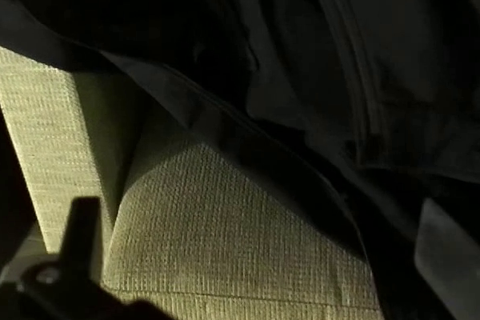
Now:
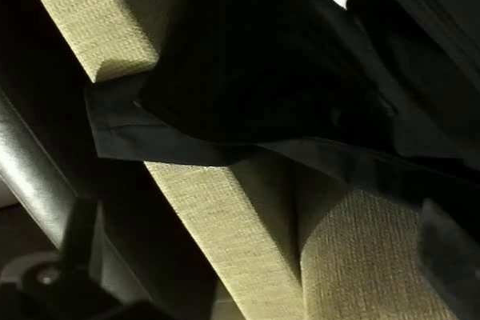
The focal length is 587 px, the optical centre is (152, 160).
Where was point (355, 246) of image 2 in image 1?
[178, 200]
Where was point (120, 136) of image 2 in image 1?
out of view
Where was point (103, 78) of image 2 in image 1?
out of view
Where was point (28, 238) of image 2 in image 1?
out of view
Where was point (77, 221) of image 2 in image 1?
on the gripper
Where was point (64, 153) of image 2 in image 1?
out of view
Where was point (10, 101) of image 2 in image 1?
out of view
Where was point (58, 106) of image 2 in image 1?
out of view
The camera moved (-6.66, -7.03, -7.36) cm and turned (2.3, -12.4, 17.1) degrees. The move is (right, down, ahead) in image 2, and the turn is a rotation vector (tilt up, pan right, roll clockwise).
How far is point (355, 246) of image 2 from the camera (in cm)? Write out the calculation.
In image 1: (178, 200)
Lens distortion: small
Corrected for the turn = (178, 200) rotated by (-2.3, 12.4, -17.1) degrees = (322, 196)
Disparity in y = 196 - 246 = -50 px
Pixels from centre = 196 - 160 = 36 px
Depth = (focal length · move down - pixels from centre · move ahead) / disparity = (587 · (-7.03) - 36 · (-7.36)) / (-50) = (-4126.61 - (-264.96)) / (-50) = -3861.65 / (-50) = 77.2 cm
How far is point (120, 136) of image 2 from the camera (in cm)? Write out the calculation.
In image 1: out of view, so can't triangulate
Depth ≈ 72.5 cm
